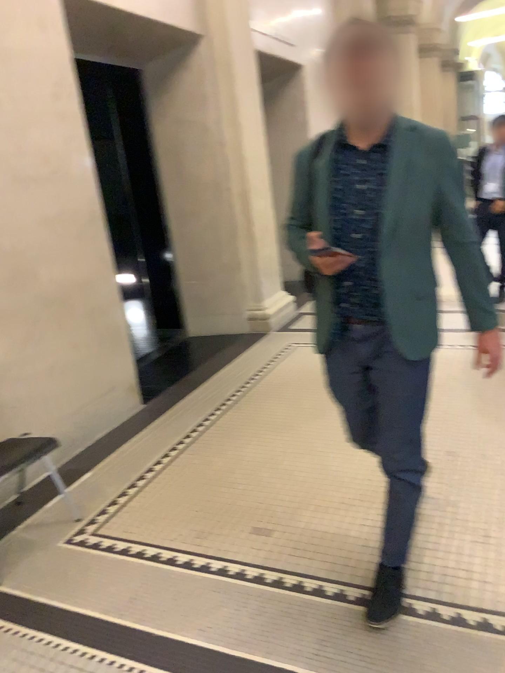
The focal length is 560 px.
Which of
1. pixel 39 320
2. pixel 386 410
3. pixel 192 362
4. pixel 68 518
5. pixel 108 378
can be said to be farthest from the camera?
pixel 192 362

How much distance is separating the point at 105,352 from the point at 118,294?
47cm

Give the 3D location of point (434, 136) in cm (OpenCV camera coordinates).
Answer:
(56, -62, 175)

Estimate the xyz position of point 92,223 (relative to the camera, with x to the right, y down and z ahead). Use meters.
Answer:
(-1.03, -0.71, 3.56)

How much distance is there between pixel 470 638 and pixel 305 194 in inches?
60.4

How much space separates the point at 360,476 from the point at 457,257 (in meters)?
1.34

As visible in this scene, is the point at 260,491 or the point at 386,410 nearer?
the point at 386,410

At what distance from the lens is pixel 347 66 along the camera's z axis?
1.60 m

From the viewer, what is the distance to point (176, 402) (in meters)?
4.01

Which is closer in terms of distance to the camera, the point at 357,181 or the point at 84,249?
the point at 357,181

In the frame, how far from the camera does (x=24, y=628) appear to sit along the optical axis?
207 centimetres

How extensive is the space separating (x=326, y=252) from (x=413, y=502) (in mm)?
922

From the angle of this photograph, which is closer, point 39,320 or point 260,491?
point 260,491

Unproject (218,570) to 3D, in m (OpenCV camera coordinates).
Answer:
(-0.14, 0.94, 2.22)

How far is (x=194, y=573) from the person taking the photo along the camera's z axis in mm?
2223

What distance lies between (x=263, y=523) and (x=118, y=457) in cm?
115

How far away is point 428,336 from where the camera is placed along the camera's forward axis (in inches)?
72.2

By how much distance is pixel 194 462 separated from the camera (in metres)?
3.11

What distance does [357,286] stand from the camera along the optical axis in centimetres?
184

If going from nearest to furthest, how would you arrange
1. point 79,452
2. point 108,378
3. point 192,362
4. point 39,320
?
point 39,320 → point 79,452 → point 108,378 → point 192,362

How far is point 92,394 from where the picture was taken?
3.59 meters

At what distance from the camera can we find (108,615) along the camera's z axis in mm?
2070

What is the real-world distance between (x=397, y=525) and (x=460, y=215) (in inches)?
42.3
